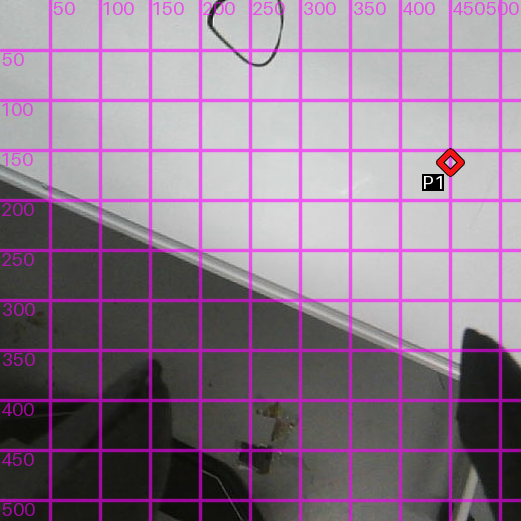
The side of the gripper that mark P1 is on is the right.
